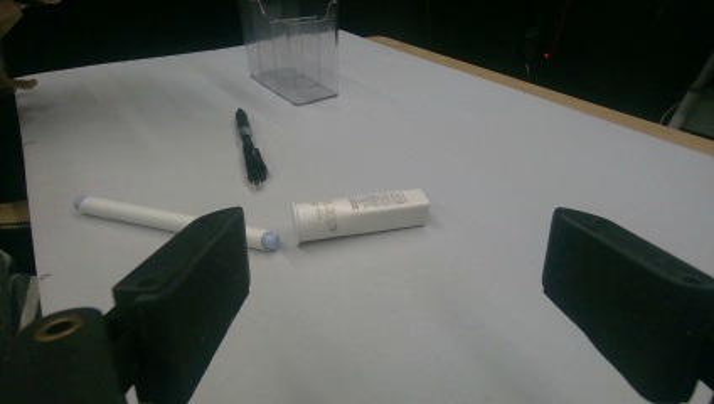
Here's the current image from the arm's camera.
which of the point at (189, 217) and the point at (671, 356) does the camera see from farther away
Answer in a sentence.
Between the point at (189, 217) and the point at (671, 356), the greater distance from the camera belongs to the point at (189, 217).
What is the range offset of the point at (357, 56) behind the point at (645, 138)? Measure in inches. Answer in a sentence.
Relative to the camera, the point at (357, 56) is deeper than the point at (645, 138) by 8.2 in.
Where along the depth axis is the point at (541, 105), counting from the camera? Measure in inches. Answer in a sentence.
The point at (541, 105) lies at roughly 16.8 in from the camera.
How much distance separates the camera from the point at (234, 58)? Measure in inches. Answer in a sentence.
The point at (234, 58) sits 21.6 in from the camera.
